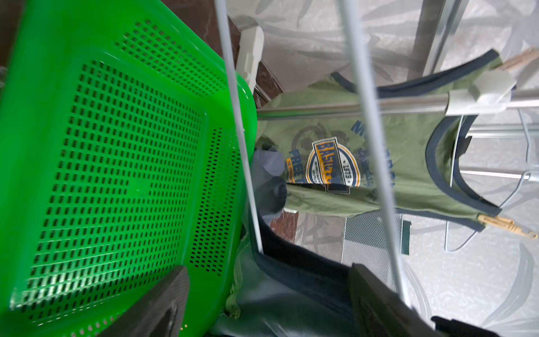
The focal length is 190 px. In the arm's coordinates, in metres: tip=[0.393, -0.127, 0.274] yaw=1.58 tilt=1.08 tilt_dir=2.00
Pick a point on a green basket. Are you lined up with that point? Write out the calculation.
Green basket: pixel (122, 194)
Where the gripper would land if lowered straight down: (83, 203)
Error right in the image ≈ 0.039 m
Error up in the image ≈ 0.002 m
Image right, in the arm's axes = (cos(yaw), sin(yaw)) = (cos(1.58), sin(1.58)) = (-0.009, 1.000)
Image up, in the arm's axes = (-sin(yaw), cos(yaw)) = (-1.000, -0.009)
Move = error right * image right + error up * image up = 0.039 * (-0.009, 1.000) + 0.002 * (-1.000, -0.009) = (-0.002, 0.039) m
Target = tip + move = (0.393, -0.127) + (-0.002, 0.039) = (0.391, -0.088) m
Distance to move = sqrt((-0.002)^2 + 0.039^2) = 0.039 m
Lined up (within 0.02 m)? 0.039 >= 0.02, so no
